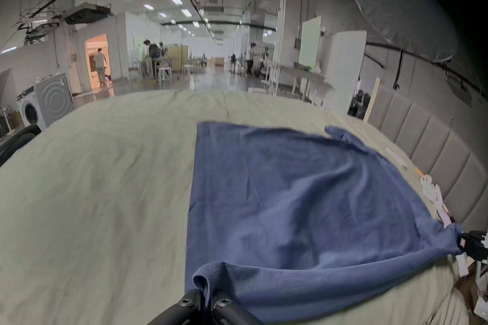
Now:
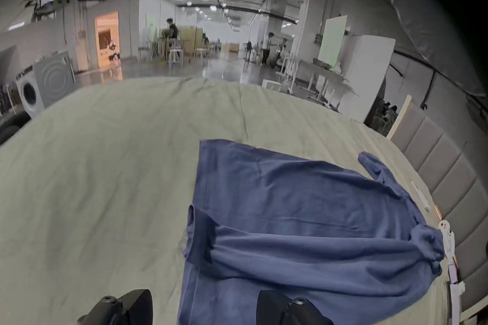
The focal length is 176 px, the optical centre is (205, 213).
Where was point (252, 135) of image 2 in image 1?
[234, 120]
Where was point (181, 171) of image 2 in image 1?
[186, 139]
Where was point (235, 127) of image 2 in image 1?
[221, 117]
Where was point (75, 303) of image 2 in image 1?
[115, 206]
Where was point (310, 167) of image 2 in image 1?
[277, 133]
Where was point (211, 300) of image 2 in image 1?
[212, 191]
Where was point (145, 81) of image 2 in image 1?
[145, 94]
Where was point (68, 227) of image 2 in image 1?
[108, 172]
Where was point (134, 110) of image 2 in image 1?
[143, 112]
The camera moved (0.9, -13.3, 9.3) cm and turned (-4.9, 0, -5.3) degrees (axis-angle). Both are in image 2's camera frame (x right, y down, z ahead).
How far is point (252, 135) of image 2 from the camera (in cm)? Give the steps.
Match in image 1: (234, 120)
Lens distortion: too large to triangulate
Depth by eye ≈ 33.5 cm
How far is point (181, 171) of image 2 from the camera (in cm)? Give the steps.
Match in image 1: (186, 139)
Lens distortion: too large to triangulate
Depth by eye ≈ 25.1 cm
